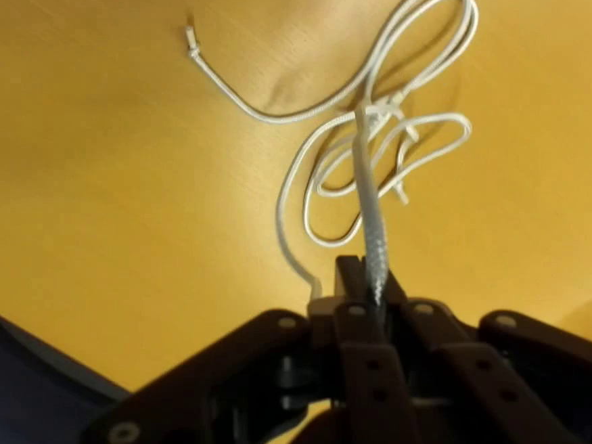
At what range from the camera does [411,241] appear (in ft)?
1.817

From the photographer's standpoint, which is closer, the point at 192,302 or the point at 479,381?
the point at 479,381

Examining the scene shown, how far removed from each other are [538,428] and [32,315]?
627mm

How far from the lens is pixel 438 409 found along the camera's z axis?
0.317 ft

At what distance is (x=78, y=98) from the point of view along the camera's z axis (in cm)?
45.5

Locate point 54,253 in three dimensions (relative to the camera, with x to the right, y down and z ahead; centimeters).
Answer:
(-27.0, 3.5, 54.3)

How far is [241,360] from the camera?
10.5cm

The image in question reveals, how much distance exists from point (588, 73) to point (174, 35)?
0.375m

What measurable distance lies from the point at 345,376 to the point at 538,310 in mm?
595

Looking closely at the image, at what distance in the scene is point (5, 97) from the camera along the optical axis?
451mm

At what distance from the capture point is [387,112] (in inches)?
18.46

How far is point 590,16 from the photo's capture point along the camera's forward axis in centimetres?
43.9

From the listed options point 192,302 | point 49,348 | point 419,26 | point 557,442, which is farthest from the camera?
point 49,348

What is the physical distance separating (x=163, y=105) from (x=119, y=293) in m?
0.239

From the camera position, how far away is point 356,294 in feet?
0.465

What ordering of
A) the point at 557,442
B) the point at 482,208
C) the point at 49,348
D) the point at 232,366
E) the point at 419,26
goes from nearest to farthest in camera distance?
the point at 557,442
the point at 232,366
the point at 419,26
the point at 482,208
the point at 49,348

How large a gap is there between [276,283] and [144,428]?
0.492 meters

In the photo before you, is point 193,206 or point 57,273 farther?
point 57,273

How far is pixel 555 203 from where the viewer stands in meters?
0.535

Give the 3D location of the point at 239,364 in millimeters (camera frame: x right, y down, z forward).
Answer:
(-12, 30, 103)

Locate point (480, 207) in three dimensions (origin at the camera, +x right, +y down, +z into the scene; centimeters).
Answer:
(19.4, -1.5, 53.5)

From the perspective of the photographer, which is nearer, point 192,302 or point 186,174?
point 186,174

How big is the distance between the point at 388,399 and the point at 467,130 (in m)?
0.442
